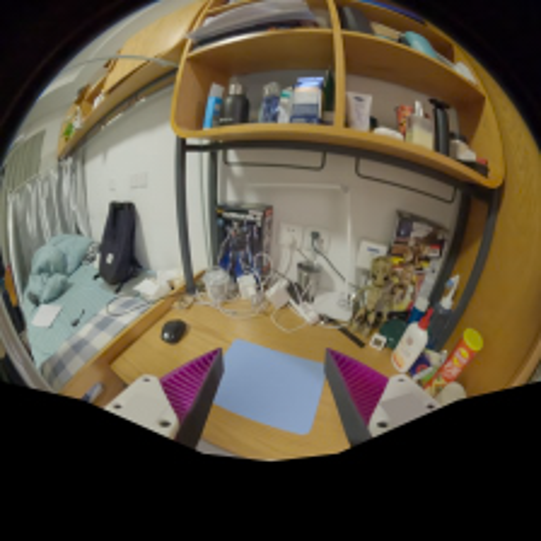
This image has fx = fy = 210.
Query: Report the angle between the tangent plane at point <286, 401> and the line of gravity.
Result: Approximately 89°
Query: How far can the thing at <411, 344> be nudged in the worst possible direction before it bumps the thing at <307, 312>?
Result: Approximately 10 in
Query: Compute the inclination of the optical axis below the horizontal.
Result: Approximately 29°
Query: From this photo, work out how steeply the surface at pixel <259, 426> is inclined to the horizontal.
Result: Approximately 0°
